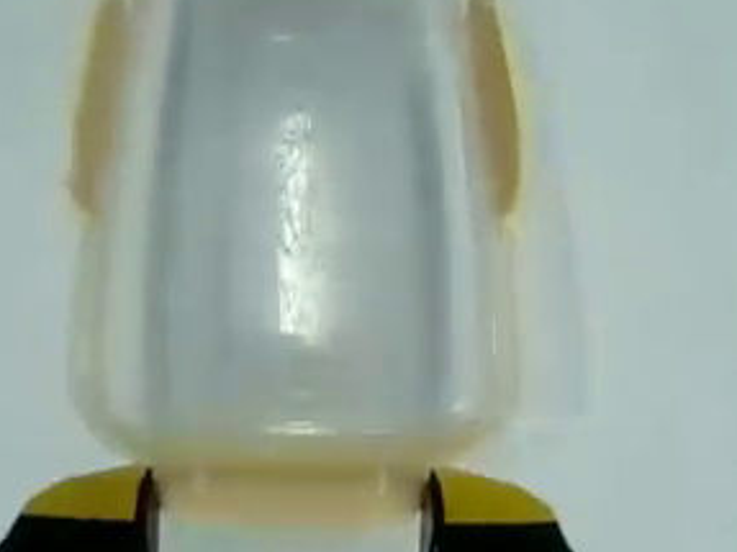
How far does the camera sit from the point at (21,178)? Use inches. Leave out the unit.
7.5
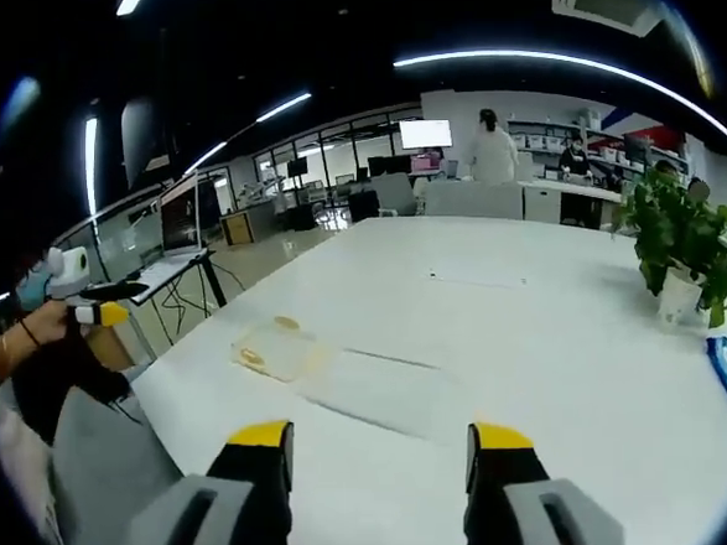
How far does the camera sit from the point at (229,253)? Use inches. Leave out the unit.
179.1
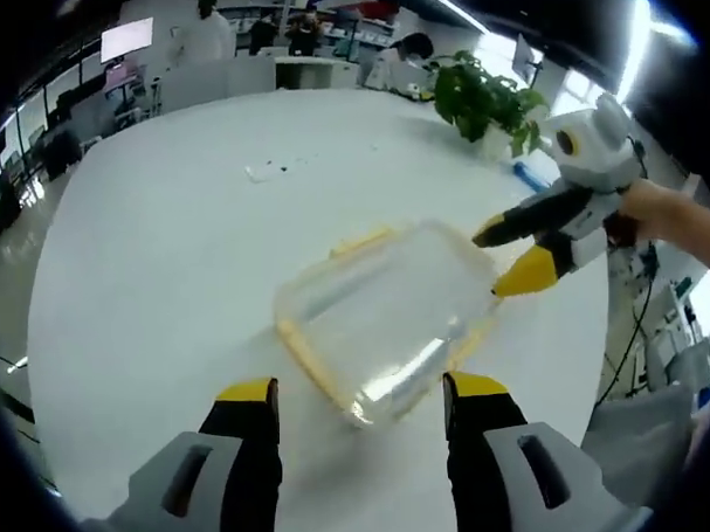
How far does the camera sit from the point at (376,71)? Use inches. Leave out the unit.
42.8
